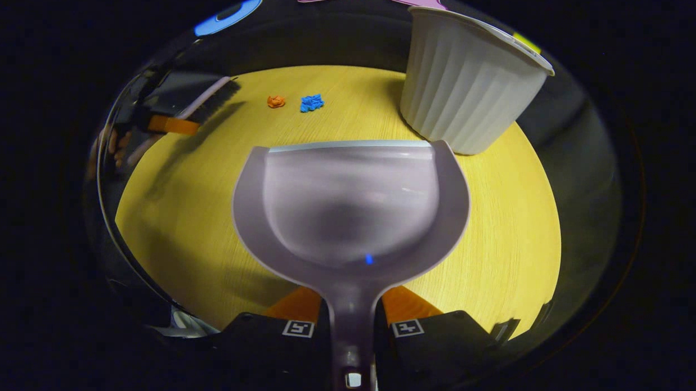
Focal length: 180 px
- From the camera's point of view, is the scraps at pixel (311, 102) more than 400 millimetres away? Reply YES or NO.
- NO
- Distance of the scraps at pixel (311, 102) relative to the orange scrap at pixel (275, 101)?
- 7.5 centimetres
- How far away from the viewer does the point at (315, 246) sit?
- 14.1 centimetres
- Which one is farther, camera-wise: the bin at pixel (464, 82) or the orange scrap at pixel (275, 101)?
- The orange scrap
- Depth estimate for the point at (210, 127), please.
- 26.9 centimetres
